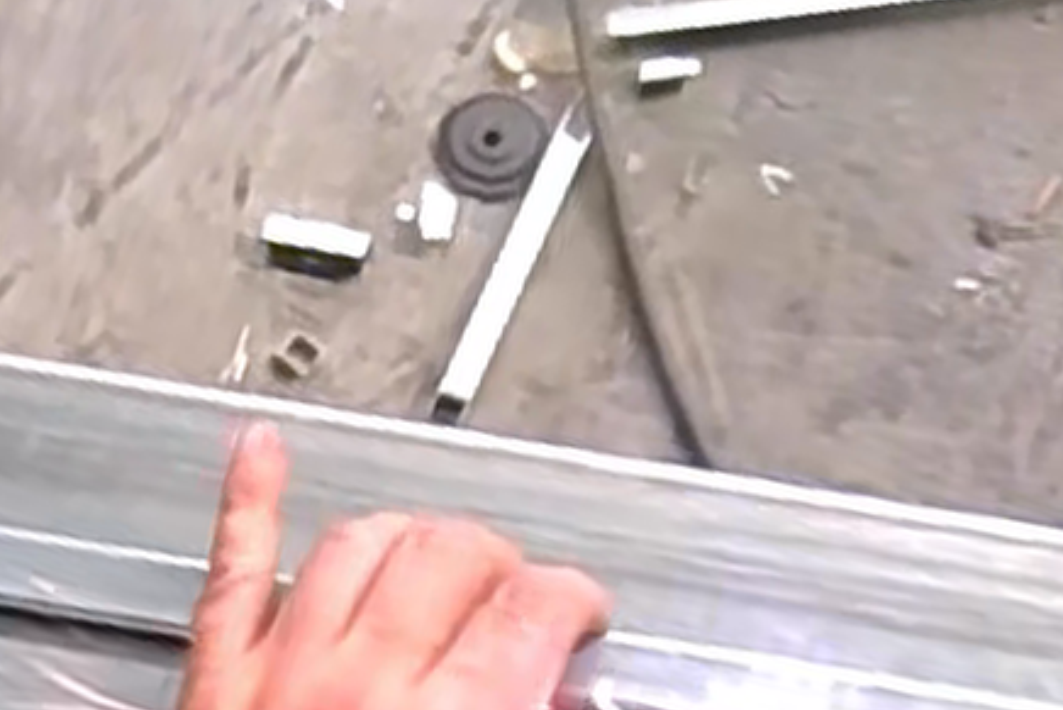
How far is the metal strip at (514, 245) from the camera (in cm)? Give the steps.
Endpoints: (584, 110), (441, 420)
Real size ~ 27.4 cm
Size in the image = sqrt((584 - 441)**2 + (420 - 110)**2) = 341 px
Focal length ~ 1910 px
Depth = focal length * real size / size in the image = 1910 * 27.4 / 341 = 153.5 cm
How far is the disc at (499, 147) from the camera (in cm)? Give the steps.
Endpoints: (432, 143), (546, 143)
Real size ~ 9.5 cm
Size in the image = 546 - 432 = 114 px
Depth = focal length * real size / size in the image = 1910 * 9.5 / 114 = 159.2 cm
